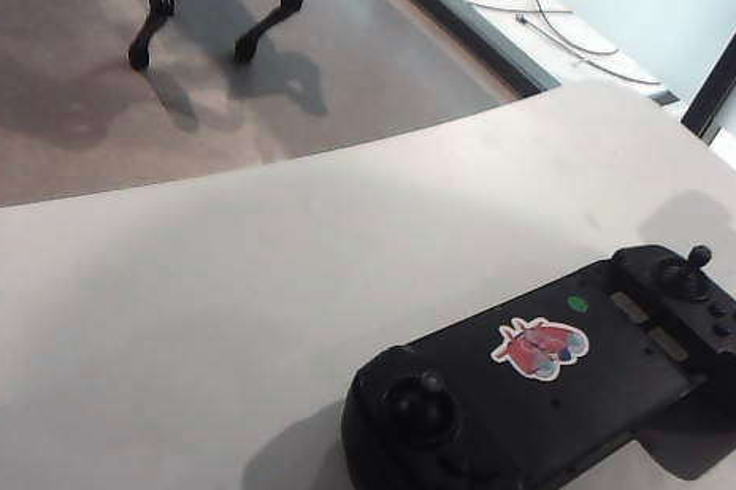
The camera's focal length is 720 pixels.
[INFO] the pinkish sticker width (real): 3.6 centimeters
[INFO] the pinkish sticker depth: 34.8 centimeters
